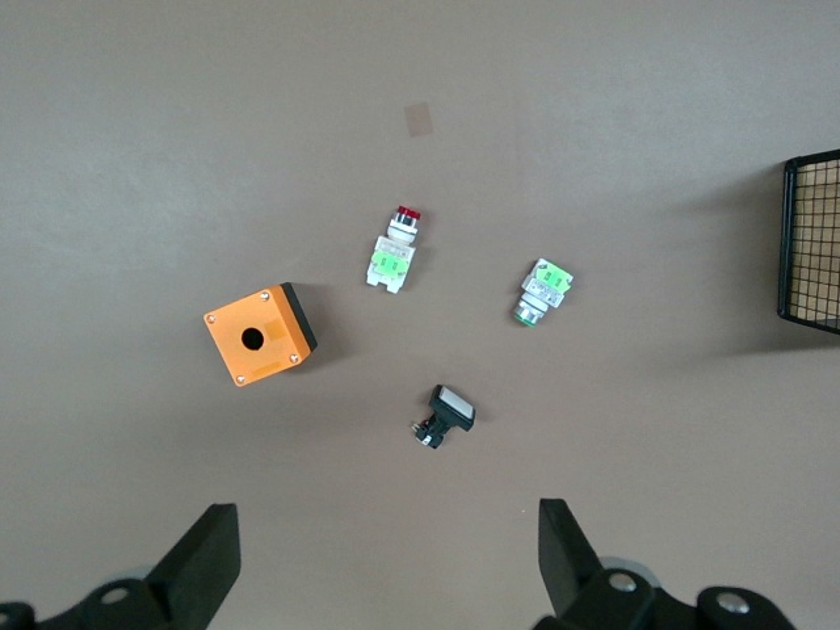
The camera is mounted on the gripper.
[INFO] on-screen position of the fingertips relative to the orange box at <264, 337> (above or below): below
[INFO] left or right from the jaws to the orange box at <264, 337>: left
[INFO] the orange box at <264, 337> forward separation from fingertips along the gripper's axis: 31 centimeters
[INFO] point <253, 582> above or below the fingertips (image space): below
